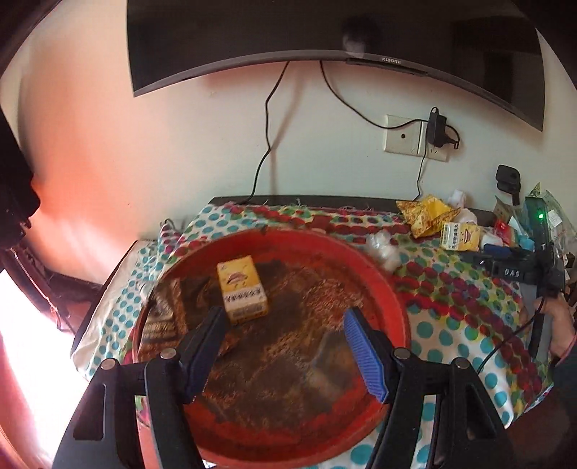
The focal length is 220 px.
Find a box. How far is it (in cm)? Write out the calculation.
Location: (241, 287)
Edges: (222, 294), (261, 284)
Span in pixels = sqrt((261 - 222)**2 + (294 - 284)**2) = 40 px
True span ~ 5.1 cm
Distance = focal length * true span / span in pixels = 220 * 5.1 / 40 = 28.1 cm
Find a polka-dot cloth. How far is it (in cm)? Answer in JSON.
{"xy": [461, 311], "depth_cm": 24.2}
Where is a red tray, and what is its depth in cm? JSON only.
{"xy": [335, 427], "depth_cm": 16.4}
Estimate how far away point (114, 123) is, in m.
0.40
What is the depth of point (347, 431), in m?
0.16
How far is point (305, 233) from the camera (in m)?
0.34
